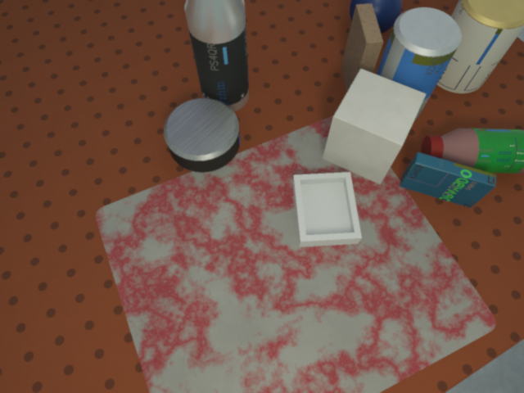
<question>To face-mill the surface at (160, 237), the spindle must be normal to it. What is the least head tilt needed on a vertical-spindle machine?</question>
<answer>0 degrees</answer>
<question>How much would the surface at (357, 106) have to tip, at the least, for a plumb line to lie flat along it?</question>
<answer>90 degrees</answer>
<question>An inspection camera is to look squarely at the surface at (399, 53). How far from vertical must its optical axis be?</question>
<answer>90 degrees</answer>
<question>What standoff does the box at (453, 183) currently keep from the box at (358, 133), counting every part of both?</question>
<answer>2 centimeters</answer>
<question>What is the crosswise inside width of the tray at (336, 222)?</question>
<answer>5 centimeters</answer>
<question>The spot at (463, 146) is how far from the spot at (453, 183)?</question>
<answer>4 centimeters</answer>
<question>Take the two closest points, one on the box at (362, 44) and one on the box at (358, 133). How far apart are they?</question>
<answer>2 centimeters</answer>
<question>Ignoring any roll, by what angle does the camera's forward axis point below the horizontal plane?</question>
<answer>64 degrees</answer>
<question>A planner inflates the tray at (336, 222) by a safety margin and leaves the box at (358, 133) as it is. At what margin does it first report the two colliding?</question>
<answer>1 centimeter</answer>
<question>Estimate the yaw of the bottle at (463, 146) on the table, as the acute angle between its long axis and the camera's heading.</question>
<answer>88 degrees</answer>
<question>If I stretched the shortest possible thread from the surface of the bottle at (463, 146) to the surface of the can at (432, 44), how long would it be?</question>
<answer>3 centimeters</answer>
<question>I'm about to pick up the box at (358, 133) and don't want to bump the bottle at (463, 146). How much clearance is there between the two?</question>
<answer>2 centimeters</answer>
